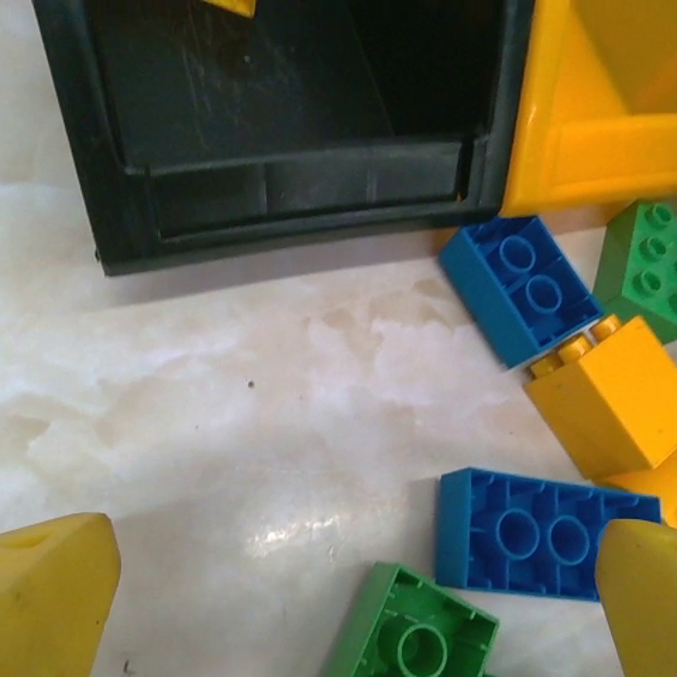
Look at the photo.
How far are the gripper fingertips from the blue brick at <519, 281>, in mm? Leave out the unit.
125
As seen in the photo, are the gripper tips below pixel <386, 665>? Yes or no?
No.
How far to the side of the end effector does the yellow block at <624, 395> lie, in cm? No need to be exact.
right: 8
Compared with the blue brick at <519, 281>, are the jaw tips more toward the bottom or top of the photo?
Bottom.
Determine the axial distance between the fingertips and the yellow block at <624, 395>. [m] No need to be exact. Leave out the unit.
0.07
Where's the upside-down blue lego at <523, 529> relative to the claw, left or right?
right
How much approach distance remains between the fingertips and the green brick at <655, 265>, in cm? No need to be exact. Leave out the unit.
13
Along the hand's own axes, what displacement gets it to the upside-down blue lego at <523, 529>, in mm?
right: 46, down: 42, forward: 47
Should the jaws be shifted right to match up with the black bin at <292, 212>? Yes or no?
No.
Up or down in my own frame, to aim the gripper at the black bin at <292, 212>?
up
